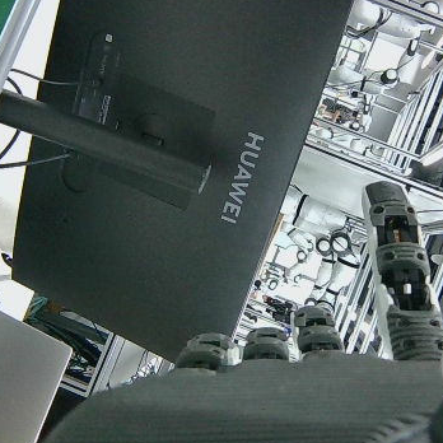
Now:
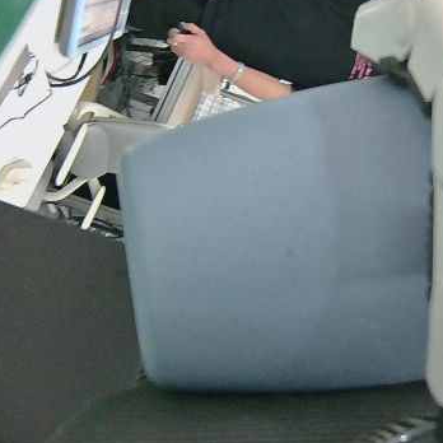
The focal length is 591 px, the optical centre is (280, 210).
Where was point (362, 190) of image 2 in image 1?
out of view
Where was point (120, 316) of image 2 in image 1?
out of view
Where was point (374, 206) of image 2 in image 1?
out of view
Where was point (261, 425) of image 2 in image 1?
on the gripper
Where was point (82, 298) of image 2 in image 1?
out of view
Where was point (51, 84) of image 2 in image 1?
out of view
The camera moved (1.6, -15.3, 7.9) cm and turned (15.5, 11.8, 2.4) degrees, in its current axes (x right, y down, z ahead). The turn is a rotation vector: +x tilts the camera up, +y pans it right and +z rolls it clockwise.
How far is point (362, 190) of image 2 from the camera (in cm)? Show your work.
Same point in image 1: out of view, so can't triangulate
Estimated depth ~ 10.5 cm
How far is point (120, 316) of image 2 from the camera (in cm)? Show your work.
Same point in image 1: out of view, so can't triangulate
Estimated depth ~ 53.6 cm
